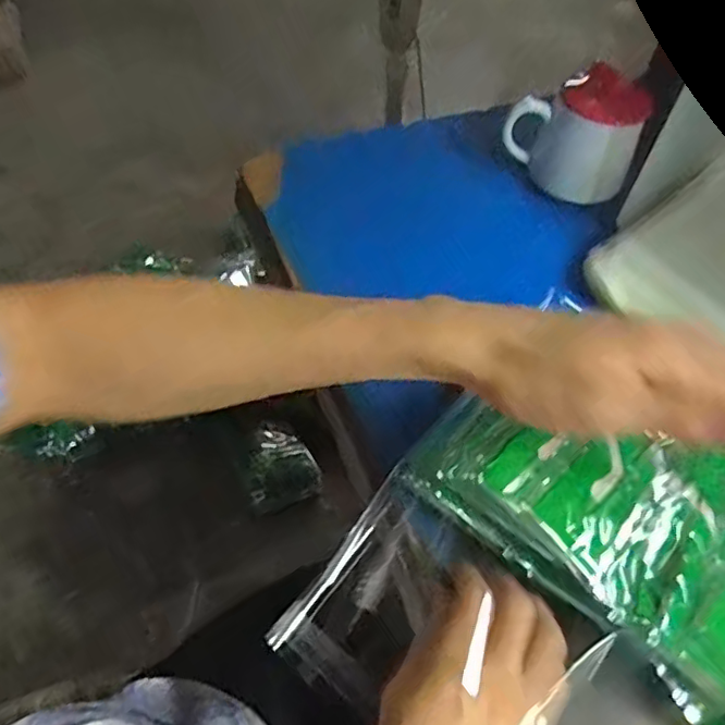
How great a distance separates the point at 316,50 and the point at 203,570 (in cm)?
143.1

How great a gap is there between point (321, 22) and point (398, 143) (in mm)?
1325

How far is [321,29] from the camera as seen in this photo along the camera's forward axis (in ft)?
5.501

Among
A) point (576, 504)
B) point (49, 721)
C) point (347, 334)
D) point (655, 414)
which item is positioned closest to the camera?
point (655, 414)

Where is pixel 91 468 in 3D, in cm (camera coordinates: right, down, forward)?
(-49.2, 19.3, 111.1)

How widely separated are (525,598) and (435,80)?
6.921 ft

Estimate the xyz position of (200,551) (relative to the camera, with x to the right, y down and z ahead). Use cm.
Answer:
(-29.3, 34.3, 110.7)

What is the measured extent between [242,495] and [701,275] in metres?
0.858

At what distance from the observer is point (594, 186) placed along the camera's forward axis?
57.2cm

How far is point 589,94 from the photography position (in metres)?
0.566

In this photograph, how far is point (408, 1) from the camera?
1.056m

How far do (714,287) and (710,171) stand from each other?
147 millimetres

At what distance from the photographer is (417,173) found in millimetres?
600

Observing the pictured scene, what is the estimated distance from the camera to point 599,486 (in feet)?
1.158

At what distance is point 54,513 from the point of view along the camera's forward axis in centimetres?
108.8

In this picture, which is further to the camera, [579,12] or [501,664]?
[579,12]

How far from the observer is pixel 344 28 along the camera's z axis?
5.510 feet

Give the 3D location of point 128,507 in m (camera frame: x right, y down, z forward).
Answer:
(-0.419, 0.260, 1.094)

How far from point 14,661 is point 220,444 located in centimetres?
48.8

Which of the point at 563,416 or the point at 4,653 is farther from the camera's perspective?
the point at 4,653

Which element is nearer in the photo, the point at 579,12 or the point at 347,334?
the point at 347,334

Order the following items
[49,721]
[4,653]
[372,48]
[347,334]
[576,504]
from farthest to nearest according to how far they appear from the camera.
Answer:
[372,48], [4,653], [49,721], [576,504], [347,334]

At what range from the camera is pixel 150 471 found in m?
1.106
